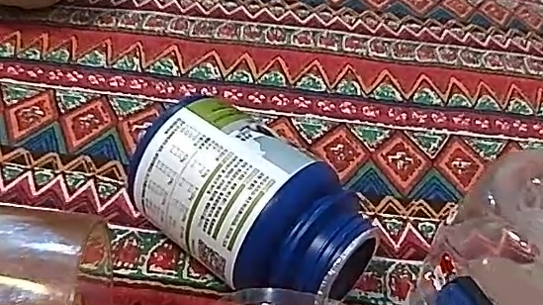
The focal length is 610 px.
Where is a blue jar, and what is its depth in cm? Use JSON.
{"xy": [246, 198], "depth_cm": 22.0}
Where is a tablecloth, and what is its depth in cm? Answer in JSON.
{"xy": [386, 69], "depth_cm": 39.3}
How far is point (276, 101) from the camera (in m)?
0.36
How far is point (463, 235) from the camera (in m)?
0.17
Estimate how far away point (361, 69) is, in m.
0.39
